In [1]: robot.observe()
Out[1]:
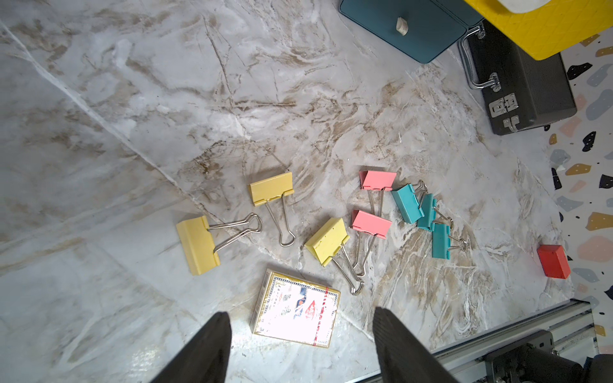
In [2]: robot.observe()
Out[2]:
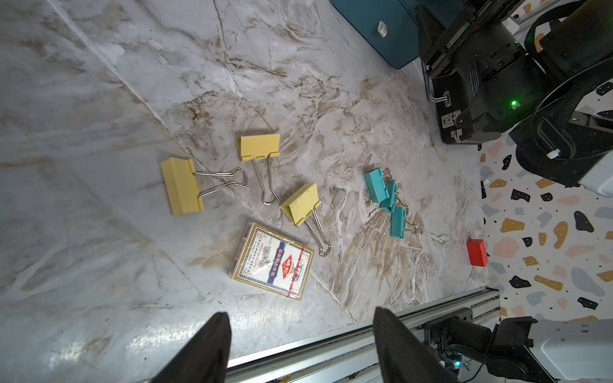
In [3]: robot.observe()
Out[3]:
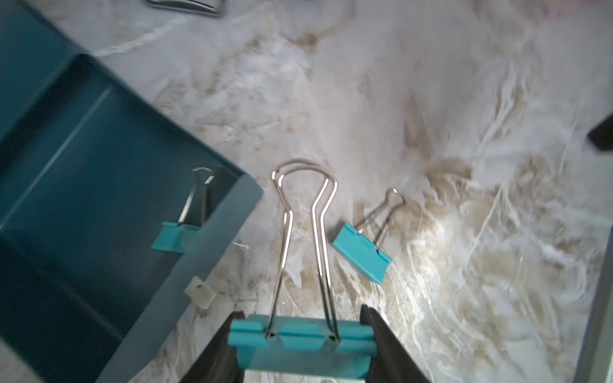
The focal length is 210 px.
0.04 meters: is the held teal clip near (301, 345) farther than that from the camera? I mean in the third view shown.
yes
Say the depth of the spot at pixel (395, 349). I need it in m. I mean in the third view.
0.07
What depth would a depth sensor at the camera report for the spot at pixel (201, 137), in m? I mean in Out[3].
0.21
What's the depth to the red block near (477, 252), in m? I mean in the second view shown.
0.54
